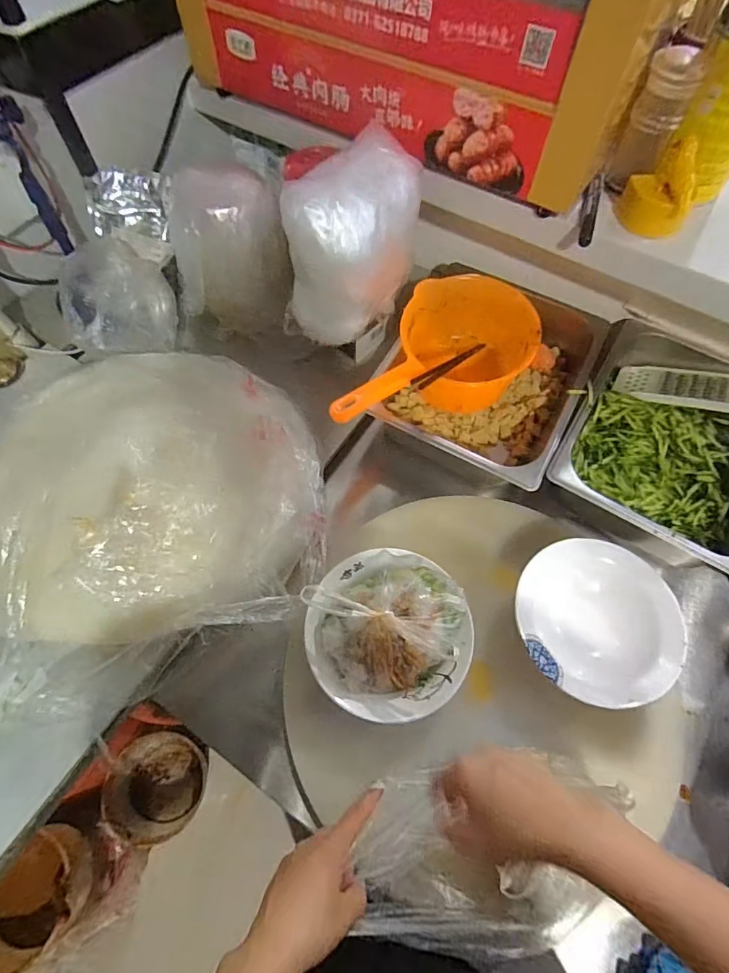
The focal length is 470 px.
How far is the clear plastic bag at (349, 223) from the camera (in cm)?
60.0
